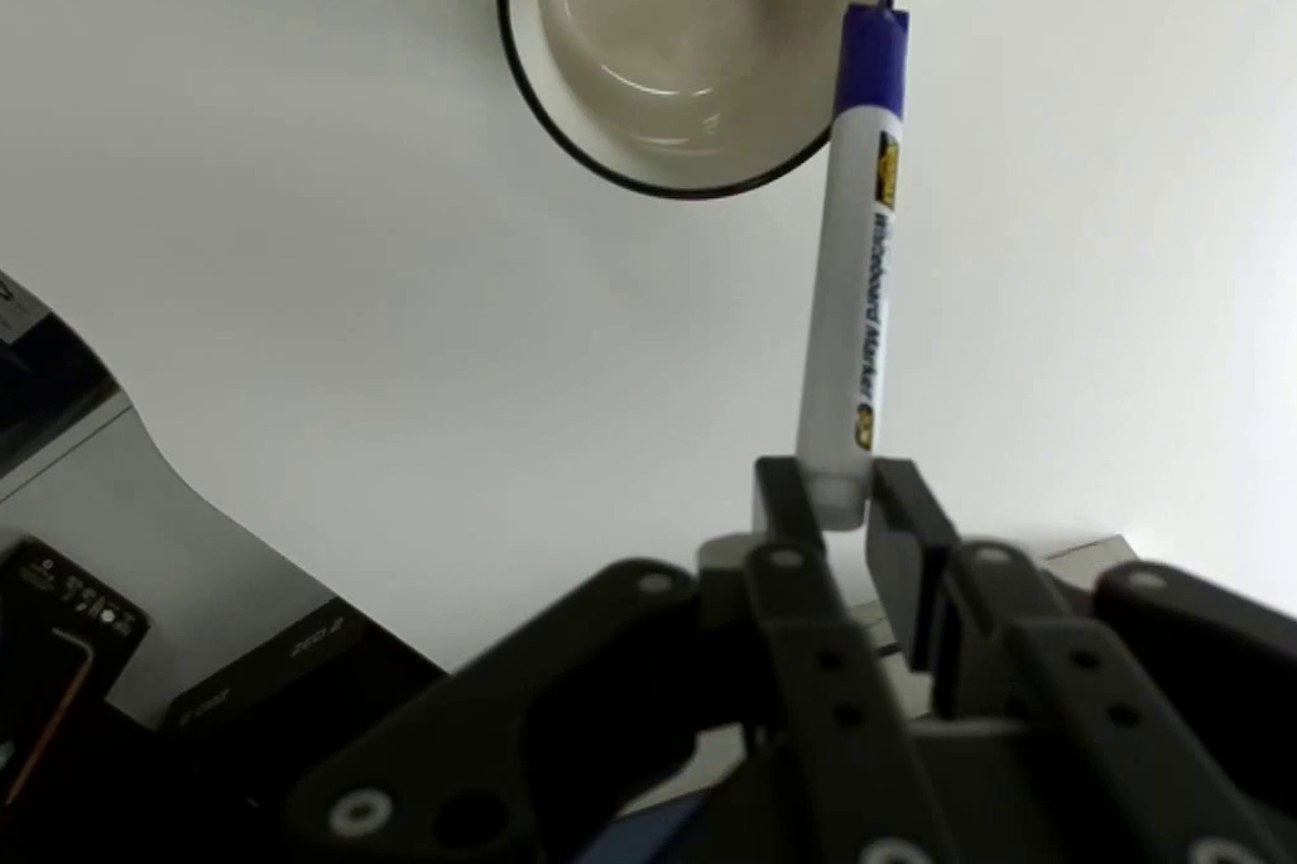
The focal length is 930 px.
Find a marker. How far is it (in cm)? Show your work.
Position in the image: (853, 284)
Opposite edges: (818, 263), (887, 271)
Size in the image = √((887 − 818)² + (271 − 263)²) = 69 px
True size ≈ 1.3 cm
Distance from the camera = focal length × true size / size in the image = 930 × 1.3 / 69 = 17.5 cm
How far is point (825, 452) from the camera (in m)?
0.165
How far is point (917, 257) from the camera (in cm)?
36.5
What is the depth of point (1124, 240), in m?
0.370
